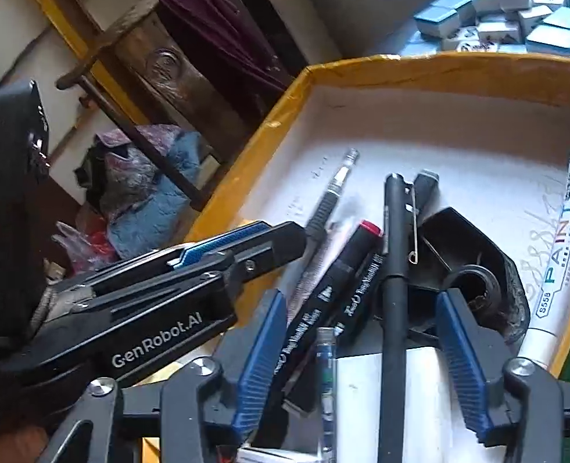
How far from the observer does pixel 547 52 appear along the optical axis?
18.7 cm

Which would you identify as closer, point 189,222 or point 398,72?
point 398,72

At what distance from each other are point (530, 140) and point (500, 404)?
0.160 metres

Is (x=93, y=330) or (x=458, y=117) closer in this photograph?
(x=93, y=330)

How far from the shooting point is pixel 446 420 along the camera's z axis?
0.115m

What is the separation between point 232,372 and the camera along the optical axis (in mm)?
82

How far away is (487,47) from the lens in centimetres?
24.7

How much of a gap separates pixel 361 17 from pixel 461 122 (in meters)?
1.665

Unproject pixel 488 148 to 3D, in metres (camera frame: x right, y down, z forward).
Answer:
(0.116, -0.048, 0.178)

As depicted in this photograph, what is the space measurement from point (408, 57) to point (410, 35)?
190mm

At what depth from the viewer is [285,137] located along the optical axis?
0.278 m

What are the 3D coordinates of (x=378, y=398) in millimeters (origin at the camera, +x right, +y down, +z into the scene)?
(34, 67, 128)

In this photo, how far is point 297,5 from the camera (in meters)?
1.497

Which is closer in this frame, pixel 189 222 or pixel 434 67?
pixel 434 67

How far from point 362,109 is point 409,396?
0.207 metres

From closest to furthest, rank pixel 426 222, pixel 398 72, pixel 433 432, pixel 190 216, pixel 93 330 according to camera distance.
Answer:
pixel 93 330
pixel 433 432
pixel 426 222
pixel 398 72
pixel 190 216

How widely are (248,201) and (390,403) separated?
0.187 metres

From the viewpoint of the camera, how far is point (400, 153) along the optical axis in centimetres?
22.0

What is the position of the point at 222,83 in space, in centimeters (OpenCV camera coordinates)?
(-19.1, -40.9, 94.5)

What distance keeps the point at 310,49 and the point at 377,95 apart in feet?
5.249

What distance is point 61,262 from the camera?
1.461m

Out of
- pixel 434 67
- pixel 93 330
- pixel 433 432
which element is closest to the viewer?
pixel 93 330

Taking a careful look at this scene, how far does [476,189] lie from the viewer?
173mm
